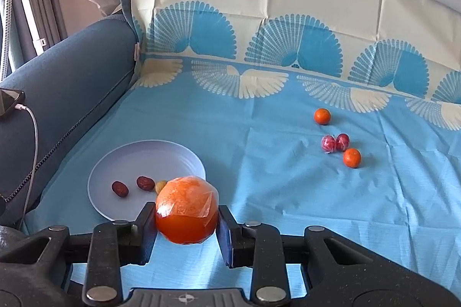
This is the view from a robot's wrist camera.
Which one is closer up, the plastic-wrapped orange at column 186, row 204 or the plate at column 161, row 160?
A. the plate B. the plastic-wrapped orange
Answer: B.
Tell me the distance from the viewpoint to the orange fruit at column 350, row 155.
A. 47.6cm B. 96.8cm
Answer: A.
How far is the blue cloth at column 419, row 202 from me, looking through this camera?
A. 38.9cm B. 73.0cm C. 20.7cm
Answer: A.
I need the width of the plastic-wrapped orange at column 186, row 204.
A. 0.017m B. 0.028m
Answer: B.
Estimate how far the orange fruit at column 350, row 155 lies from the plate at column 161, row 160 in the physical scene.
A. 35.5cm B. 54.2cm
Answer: A.
